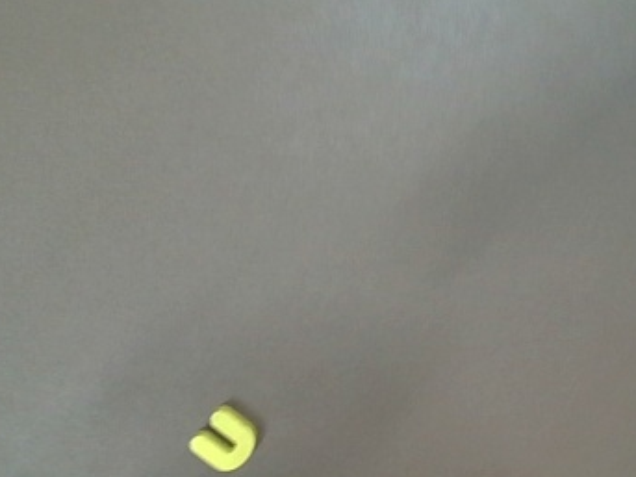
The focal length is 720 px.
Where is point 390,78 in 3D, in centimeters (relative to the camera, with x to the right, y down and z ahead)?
(3.1, -6.7, 31.1)

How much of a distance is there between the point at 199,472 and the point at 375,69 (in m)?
0.192

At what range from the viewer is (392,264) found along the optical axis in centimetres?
31.4

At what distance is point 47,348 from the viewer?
0.320m

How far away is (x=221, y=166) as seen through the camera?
0.315 metres

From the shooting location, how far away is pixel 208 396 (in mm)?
319

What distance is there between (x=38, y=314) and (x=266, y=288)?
0.098 meters

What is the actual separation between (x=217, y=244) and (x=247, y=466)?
100 millimetres

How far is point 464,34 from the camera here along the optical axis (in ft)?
1.013

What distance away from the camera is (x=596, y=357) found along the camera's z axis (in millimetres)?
312

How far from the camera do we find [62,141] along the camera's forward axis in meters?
0.316

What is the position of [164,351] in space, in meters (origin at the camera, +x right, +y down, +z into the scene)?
(-0.067, 0.050, 0.319)

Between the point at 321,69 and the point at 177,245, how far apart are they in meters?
0.096

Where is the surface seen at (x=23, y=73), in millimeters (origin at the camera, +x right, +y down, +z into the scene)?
(-120, -66, 316)

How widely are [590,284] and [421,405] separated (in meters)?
0.093

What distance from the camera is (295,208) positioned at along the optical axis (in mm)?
314

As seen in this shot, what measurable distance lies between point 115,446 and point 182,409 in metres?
0.034

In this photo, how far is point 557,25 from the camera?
30.7cm
